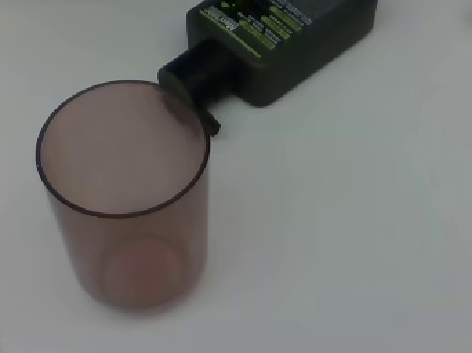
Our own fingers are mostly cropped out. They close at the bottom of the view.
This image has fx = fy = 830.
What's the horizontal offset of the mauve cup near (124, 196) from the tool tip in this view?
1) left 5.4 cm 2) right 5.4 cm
1) left 5.4 cm
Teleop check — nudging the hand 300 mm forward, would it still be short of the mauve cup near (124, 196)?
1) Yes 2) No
2) No
